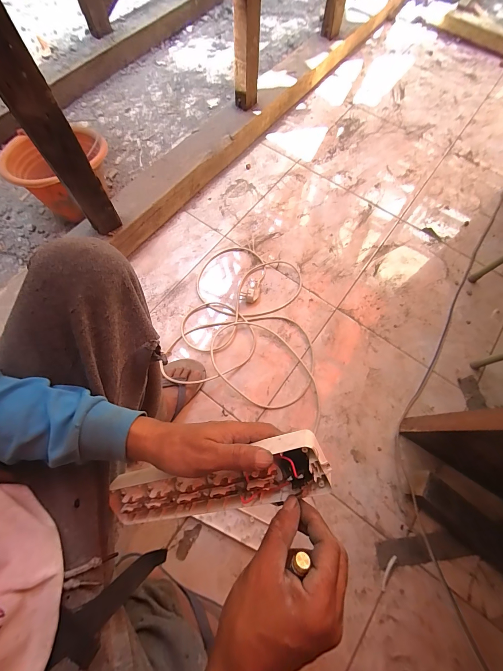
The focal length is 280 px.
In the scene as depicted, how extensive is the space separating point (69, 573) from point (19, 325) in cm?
26.7

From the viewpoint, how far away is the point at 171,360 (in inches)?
27.99

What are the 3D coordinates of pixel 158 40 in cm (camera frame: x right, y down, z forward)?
(-41.0, -130.4, 122.3)

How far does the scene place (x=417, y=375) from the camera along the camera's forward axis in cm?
72.2

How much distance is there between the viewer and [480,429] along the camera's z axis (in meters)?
0.433

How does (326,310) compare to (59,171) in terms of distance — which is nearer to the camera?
(59,171)

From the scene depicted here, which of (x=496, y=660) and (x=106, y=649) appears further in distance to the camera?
(x=496, y=660)

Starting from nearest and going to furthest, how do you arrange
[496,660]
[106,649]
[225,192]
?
[106,649] → [496,660] → [225,192]

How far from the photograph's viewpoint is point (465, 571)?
58.3 centimetres

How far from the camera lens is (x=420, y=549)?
0.590 m

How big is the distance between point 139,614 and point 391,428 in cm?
61.0

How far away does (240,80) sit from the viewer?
33.95 inches

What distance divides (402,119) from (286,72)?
47.9cm

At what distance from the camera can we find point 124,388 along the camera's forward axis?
0.364 m

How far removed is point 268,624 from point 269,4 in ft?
6.975

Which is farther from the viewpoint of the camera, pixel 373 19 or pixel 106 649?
pixel 373 19

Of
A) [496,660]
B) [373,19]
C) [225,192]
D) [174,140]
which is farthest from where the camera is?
[373,19]

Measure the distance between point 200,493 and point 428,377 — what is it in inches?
26.31

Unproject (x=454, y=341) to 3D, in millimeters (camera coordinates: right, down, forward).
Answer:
(557, 17, 758)

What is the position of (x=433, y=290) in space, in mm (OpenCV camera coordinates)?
(533, -132, 809)

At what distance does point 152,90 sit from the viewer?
1079mm

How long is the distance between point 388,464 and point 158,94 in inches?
57.94

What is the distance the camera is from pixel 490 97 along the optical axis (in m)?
1.151
